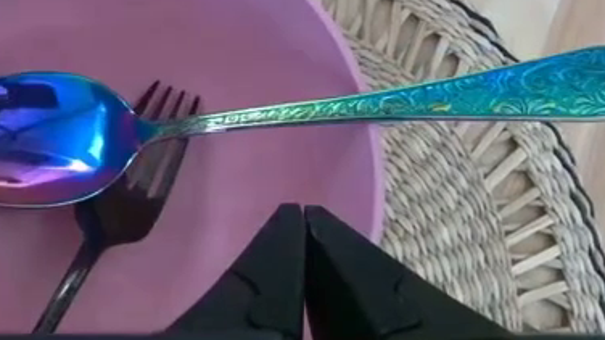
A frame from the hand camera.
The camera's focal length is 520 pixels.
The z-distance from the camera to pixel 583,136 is 30.3 centimetres.
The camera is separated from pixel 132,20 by 16.8 centimetres.
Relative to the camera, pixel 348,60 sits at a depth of 15.1 centimetres.
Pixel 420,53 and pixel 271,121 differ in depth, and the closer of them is pixel 271,121.
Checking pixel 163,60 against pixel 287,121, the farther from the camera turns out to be pixel 163,60.
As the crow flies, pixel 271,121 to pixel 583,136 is 22.8 centimetres.
